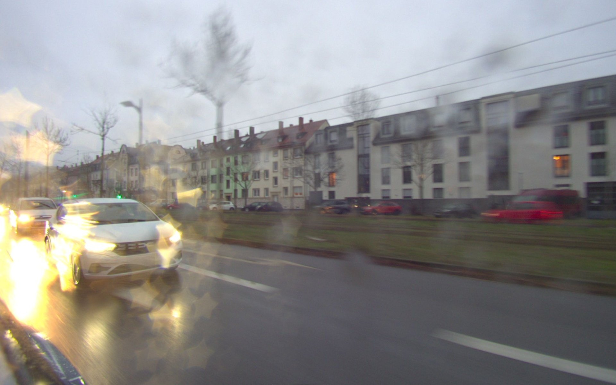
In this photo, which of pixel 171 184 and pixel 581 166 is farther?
pixel 171 184

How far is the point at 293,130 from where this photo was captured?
5875 cm

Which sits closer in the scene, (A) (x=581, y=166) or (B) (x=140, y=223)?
(B) (x=140, y=223)

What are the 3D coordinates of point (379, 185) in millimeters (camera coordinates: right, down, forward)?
(10254, -789, 42908)

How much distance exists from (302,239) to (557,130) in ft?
111

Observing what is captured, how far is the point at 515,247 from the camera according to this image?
25.6 ft

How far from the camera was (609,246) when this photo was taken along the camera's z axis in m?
8.28

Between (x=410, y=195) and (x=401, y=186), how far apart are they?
159cm

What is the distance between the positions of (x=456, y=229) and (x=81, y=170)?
59.5 meters

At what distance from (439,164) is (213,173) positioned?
45160 mm

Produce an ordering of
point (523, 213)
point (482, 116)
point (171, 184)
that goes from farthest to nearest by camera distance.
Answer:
point (171, 184) > point (482, 116) > point (523, 213)

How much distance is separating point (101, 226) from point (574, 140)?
127 feet

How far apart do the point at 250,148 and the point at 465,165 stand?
37774mm

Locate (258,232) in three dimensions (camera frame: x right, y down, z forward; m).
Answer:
(-1.71, 1.52, 12.14)

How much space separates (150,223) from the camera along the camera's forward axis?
694 centimetres

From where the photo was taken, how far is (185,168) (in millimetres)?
74420

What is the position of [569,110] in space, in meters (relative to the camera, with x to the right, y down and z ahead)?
(25.56, -7.55, 30.67)

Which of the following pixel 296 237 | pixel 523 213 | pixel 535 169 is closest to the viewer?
pixel 296 237

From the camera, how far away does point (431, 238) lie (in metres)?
9.63

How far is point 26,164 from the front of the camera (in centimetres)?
3847

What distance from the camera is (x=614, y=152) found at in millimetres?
28626

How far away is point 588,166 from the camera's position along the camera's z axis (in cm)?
2971
